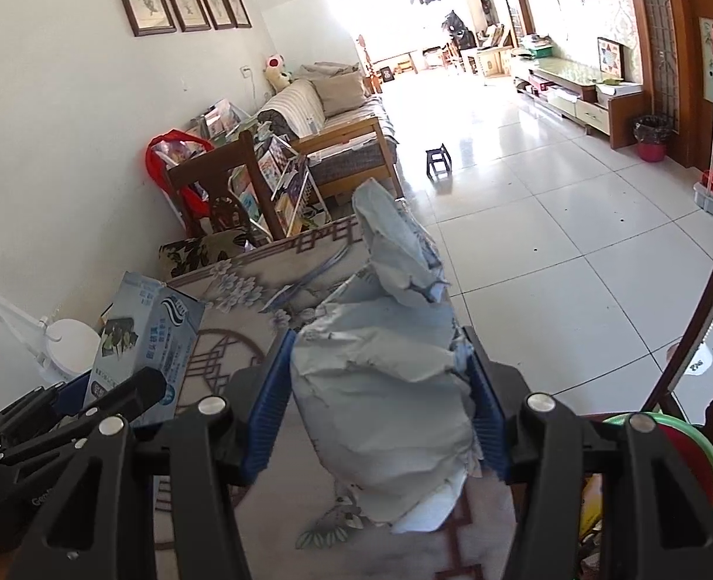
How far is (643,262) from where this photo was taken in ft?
3.958

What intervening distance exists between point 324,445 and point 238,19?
10.850 ft

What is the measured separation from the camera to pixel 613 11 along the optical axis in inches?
57.22

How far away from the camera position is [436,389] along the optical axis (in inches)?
3.60

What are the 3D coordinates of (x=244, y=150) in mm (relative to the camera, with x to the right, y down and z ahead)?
(-357, -429, 1037)

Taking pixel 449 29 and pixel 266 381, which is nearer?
pixel 266 381

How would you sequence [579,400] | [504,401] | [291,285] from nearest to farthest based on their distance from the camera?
1. [504,401]
2. [291,285]
3. [579,400]

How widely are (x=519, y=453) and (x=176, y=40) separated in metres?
2.178

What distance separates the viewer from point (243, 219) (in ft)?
3.914

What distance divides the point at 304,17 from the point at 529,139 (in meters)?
2.540

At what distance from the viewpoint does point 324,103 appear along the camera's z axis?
3200 millimetres

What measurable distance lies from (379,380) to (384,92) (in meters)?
5.145

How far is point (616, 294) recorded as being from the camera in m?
1.175

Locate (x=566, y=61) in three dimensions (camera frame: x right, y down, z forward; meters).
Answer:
(1.919, -2.026, 2.384)

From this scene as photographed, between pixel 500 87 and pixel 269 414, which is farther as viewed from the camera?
pixel 500 87

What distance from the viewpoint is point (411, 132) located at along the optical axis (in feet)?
10.478

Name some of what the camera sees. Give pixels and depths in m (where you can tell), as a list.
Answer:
- green-rimmed bin (690,450)
- crumpled paper wad (391,374): 0.092 m

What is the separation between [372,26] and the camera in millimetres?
4053
